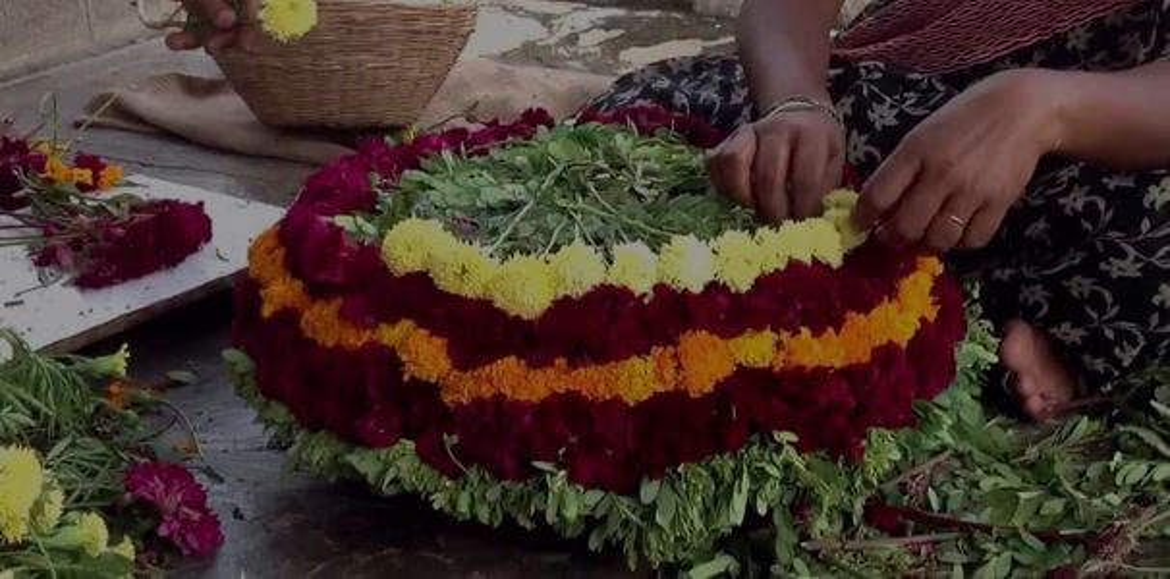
- the bunch of green leaves near (x=562, y=192) depth estimate (metres): 1.76
- the layered flower arrangement near (x=580, y=317) estimated length (metres): 0.49
- the bunch of green leaves near (x=562, y=192) end-to-end length (metres): 0.30
- distance from camera to the layered flower arrangement near (x=580, y=317) (metres): 1.60
